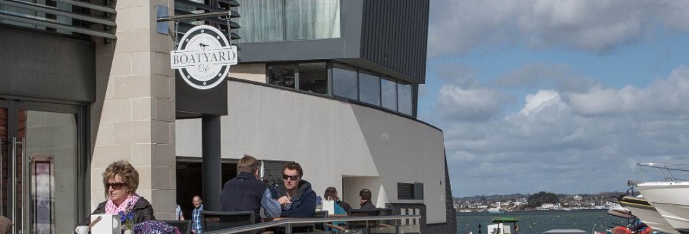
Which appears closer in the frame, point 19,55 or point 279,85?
point 19,55

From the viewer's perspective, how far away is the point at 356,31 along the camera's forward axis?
2962cm

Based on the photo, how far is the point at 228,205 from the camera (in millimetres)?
13054

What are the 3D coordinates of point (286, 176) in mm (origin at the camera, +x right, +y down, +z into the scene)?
(-584, 593, 12152)

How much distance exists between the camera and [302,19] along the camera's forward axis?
3036 centimetres

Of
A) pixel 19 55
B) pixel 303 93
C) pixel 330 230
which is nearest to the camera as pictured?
pixel 330 230

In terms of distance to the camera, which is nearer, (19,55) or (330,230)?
(330,230)

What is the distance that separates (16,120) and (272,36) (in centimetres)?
1821

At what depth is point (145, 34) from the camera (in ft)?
43.7

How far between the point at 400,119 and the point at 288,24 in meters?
5.98

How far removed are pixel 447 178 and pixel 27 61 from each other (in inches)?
1168

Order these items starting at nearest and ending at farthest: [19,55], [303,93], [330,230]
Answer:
[330,230] < [19,55] < [303,93]

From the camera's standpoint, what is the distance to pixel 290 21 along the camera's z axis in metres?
30.3

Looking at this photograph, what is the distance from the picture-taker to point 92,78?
13400 mm

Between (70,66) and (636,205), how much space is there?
21905 mm

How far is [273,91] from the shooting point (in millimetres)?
26485

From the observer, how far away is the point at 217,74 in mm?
13394

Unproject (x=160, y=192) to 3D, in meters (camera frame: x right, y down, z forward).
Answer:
(-2.05, 0.85, 13.52)

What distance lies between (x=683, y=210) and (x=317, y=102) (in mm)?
8731

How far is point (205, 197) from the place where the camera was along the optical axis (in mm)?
15785

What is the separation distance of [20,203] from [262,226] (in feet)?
15.8

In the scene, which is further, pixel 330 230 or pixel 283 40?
pixel 283 40

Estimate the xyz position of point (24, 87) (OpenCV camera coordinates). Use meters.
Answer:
(-3.23, -0.30, 12.23)
